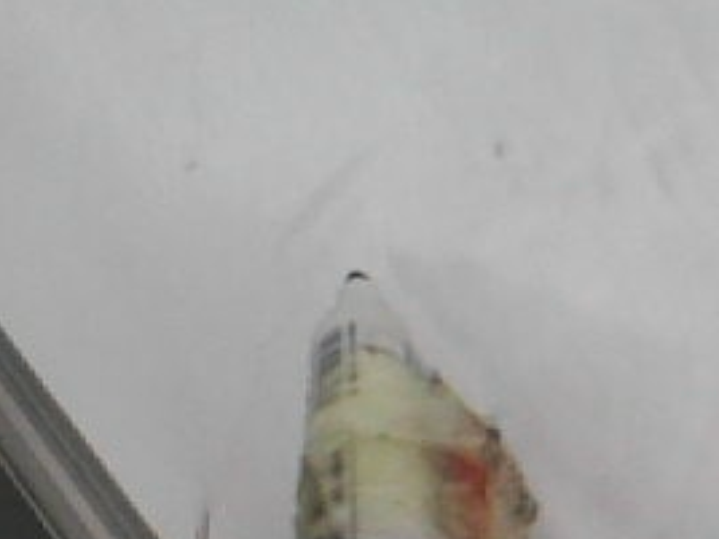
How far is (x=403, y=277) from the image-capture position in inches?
9.02

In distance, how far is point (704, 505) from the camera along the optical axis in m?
0.196

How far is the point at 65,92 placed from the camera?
281 mm

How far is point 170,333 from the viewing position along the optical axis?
0.875ft

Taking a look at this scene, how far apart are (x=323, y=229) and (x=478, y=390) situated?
0.043 metres

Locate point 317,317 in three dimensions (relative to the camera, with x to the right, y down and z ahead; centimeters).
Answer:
(-0.8, 0.9, 24.1)

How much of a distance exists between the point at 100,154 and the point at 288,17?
58 mm

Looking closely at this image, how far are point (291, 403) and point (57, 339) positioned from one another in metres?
0.069

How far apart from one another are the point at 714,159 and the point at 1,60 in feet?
0.553

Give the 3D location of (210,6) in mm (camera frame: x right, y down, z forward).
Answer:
(-28, -49, 251)

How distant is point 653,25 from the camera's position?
19.6 centimetres

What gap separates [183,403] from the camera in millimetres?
266

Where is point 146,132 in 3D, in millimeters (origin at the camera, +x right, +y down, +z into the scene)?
(-42, -27, 266)

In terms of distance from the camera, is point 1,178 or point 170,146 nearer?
point 170,146

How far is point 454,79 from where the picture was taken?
0.219 m

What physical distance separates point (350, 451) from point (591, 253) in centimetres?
8.0

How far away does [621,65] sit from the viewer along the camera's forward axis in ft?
0.655

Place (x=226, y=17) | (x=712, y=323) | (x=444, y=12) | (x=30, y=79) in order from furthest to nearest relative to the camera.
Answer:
(x=30, y=79) → (x=226, y=17) → (x=444, y=12) → (x=712, y=323)

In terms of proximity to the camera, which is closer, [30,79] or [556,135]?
[556,135]

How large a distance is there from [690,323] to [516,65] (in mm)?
50

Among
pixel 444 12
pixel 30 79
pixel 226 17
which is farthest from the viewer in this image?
pixel 30 79

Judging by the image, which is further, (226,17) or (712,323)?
(226,17)

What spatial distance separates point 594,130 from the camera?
20.3 cm
